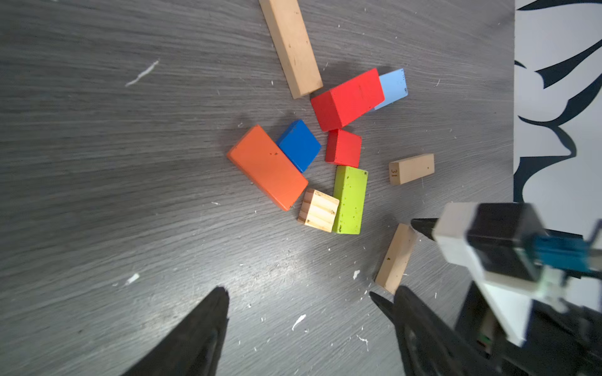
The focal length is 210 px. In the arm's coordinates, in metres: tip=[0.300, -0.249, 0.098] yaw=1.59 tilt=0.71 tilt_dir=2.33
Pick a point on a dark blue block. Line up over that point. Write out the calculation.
Dark blue block: pixel (299, 145)
Going straight down, the gripper lands at: (248, 248)
Error right in the image ≈ 0.038 m
Error up in the image ≈ 0.077 m
Image right, in the arm's axes = (cos(yaw), sin(yaw)) = (cos(1.59), sin(1.59)) = (-0.019, 1.000)
Image up, in the arm's axes = (-sin(yaw), cos(yaw)) = (-1.000, -0.019)
Move = error right · image right + error up · image up = 0.038 · (-0.019, 1.000) + 0.077 · (-1.000, -0.019) = (-0.078, 0.037) m
Target = tip + move = (0.300, -0.249) + (-0.078, 0.037) = (0.222, -0.212) m
Distance to move = √((-0.078)² + 0.037²) = 0.086 m
Lined up already (within 0.02 m)? 0.086 ≥ 0.02, so no
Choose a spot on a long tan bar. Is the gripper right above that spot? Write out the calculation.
Long tan bar: pixel (292, 49)
Going straight down, the gripper lands at: (248, 248)
Error right in the image ≈ 0.030 m
Error up in the image ≈ 0.145 m
Image right, in the arm's axes = (cos(yaw), sin(yaw)) = (cos(1.59), sin(1.59)) = (-0.019, 1.000)
Image up, in the arm's axes = (-sin(yaw), cos(yaw)) = (-1.000, -0.019)
Move = error right · image right + error up · image up = 0.030 · (-0.019, 1.000) + 0.145 · (-1.000, -0.019) = (-0.146, 0.027) m
Target = tip + move = (0.300, -0.249) + (-0.146, 0.027) = (0.154, -0.222) m
Distance to move = √((-0.146)² + 0.027²) = 0.148 m
Lined up (within 0.02 m)? 0.148 ≥ 0.02, so no
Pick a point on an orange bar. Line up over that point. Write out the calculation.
Orange bar: pixel (266, 168)
Going straight down, the gripper lands at: (248, 248)
Error right in the image ≈ 0.010 m
Error up in the image ≈ 0.059 m
Image right, in the arm's axes = (cos(yaw), sin(yaw)) = (cos(1.59), sin(1.59)) = (-0.019, 1.000)
Image up, in the arm's axes = (-sin(yaw), cos(yaw)) = (-1.000, -0.019)
Move = error right · image right + error up · image up = 0.010 · (-0.019, 1.000) + 0.059 · (-1.000, -0.019) = (-0.059, 0.009) m
Target = tip + move = (0.300, -0.249) + (-0.059, 0.009) = (0.241, -0.240) m
Distance to move = √((-0.059)² + 0.009²) = 0.060 m
Lined up already (within 0.02 m)? 0.060 ≥ 0.02, so no
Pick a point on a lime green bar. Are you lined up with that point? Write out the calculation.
Lime green bar: pixel (350, 198)
Going straight down, the gripper lands at: (248, 248)
Error right in the image ≈ 0.094 m
Error up in the image ≈ 0.033 m
Image right, in the arm's axes = (cos(yaw), sin(yaw)) = (cos(1.59), sin(1.59)) = (-0.019, 1.000)
Image up, in the arm's axes = (-sin(yaw), cos(yaw)) = (-1.000, -0.019)
Move = error right · image right + error up · image up = 0.094 · (-0.019, 1.000) + 0.033 · (-1.000, -0.019) = (-0.035, 0.093) m
Target = tip + move = (0.300, -0.249) + (-0.035, 0.093) = (0.265, -0.156) m
Distance to move = √((-0.035)² + 0.093²) = 0.099 m
Lined up (within 0.02 m)? 0.099 ≥ 0.02, so no
